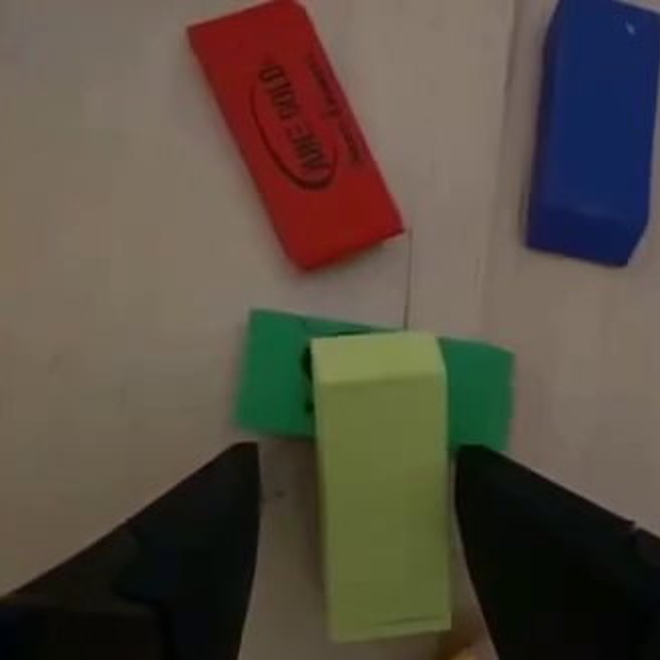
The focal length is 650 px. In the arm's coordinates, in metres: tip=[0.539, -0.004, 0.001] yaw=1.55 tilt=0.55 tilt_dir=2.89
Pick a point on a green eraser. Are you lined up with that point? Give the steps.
Green eraser: at (379, 371)
Where the gripper would land: (370, 482)
Gap right in the image: about -0.002 m
Gap up in the image: about 0.016 m
Image right, in the arm's axes = (cos(yaw), sin(yaw)) = (cos(1.55), sin(1.55)) = (0.021, 1.000)
Image up, in the arm's axes = (-sin(yaw), cos(yaw)) = (-1.000, 0.021)
Move = gap right * image right + gap up * image up = -0.002 * (0.021, 1.000) + 0.016 * (-1.000, 0.021) = (-0.016, -0.002) m
New position = tip + move = (0.539, -0.004) + (-0.016, -0.002) = (0.523, -0.006) m
Length of the move = sqrt((-0.016)^2 + (-0.002)^2) = 0.016 m
Lined up (within 0.02 m)? 0.016 < 0.02, so yes
